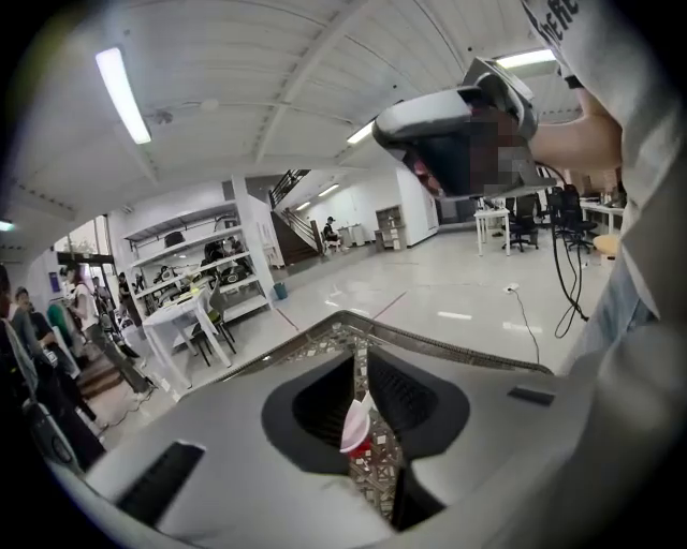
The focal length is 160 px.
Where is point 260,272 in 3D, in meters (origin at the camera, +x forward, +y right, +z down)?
(2.262, -1.405, 0.030)

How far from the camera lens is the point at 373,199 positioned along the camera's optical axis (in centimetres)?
384.9

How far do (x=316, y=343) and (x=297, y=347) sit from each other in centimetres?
5.9

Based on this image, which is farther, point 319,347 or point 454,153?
point 319,347

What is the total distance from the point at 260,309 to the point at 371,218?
3.244 m

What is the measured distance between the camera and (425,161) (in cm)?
11.8

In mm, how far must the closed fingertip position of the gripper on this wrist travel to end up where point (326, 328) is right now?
418

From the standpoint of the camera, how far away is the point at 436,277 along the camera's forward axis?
208.8 cm

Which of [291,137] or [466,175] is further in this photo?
[291,137]

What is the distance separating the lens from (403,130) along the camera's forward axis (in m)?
0.092

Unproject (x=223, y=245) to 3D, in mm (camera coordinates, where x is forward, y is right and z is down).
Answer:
(1927, -1830, -369)

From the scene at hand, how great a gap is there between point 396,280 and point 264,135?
2778 mm

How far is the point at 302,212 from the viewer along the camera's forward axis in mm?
4560

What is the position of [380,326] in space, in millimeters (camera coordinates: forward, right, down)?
(451, 80, 162)

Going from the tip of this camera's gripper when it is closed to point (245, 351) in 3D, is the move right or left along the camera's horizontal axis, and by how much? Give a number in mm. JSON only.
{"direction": "left", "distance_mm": 1075}

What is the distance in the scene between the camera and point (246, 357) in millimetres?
1243

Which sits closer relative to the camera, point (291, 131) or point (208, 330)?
point (208, 330)

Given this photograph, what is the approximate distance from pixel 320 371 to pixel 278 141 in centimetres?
304.5

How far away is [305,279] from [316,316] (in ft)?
4.911

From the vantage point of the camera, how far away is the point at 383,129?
0.096 meters

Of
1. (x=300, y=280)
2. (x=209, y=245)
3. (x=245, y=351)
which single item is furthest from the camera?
(x=300, y=280)

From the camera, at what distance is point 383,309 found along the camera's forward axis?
1669mm

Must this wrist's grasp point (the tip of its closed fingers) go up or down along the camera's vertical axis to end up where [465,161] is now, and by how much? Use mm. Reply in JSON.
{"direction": "up", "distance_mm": 146}

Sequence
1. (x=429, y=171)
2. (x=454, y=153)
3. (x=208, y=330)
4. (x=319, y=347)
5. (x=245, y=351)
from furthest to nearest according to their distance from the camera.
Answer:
(x=245, y=351), (x=208, y=330), (x=319, y=347), (x=429, y=171), (x=454, y=153)

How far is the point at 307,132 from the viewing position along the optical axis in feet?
6.678

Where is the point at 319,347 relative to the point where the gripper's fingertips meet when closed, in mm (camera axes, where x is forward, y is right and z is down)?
(312, -101, 163)
